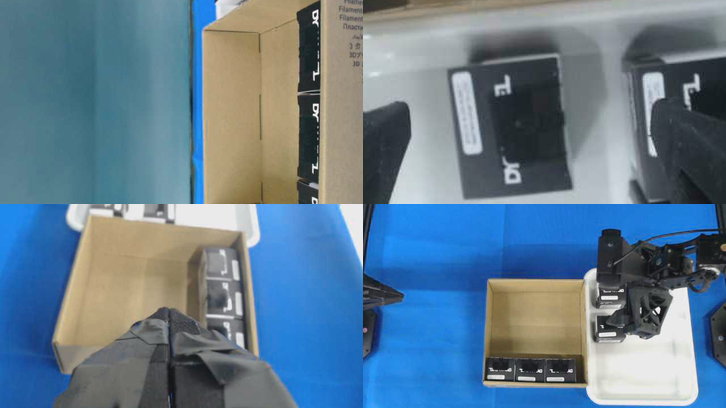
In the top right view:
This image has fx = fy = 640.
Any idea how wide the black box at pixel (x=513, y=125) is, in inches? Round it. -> About 2 in
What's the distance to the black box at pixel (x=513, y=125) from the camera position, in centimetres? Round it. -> About 26 cm
